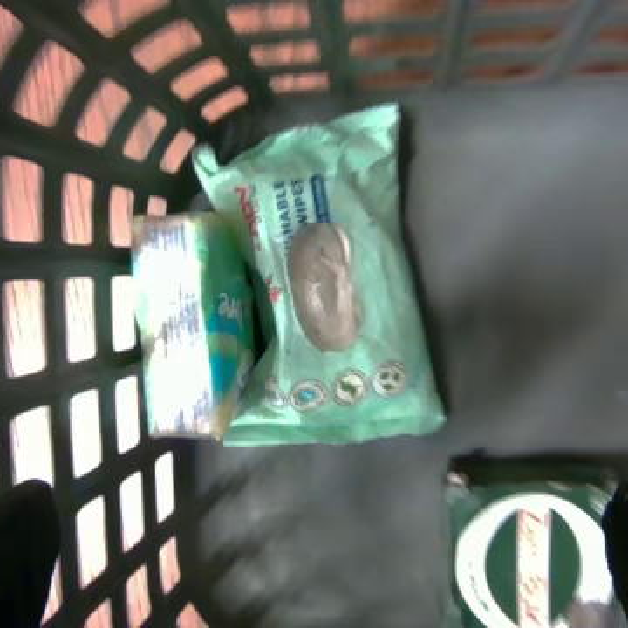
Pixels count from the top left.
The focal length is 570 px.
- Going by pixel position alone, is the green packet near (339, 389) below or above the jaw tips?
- Above
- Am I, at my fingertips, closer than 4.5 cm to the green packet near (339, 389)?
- No
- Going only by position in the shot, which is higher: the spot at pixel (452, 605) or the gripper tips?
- The gripper tips
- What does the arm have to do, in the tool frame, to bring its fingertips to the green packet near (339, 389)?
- 0.6 cm right, 4.3 cm down, 10.3 cm forward
